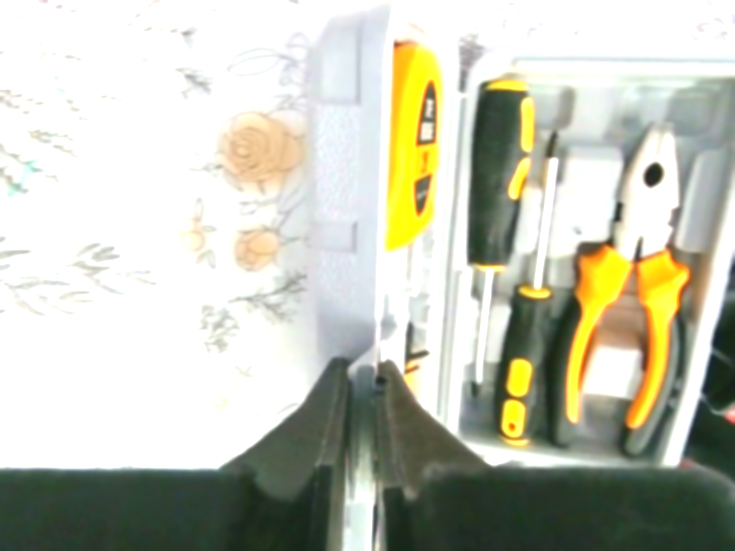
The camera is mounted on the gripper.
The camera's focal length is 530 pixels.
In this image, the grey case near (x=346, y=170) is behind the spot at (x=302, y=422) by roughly 3.5 centimetres.
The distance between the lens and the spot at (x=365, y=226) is 13.2 centimetres.
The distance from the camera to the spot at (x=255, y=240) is 21.6 centimetres.
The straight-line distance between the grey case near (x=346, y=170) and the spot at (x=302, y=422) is 6.3 centimetres.
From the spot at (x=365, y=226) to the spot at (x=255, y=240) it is 9.5 centimetres.
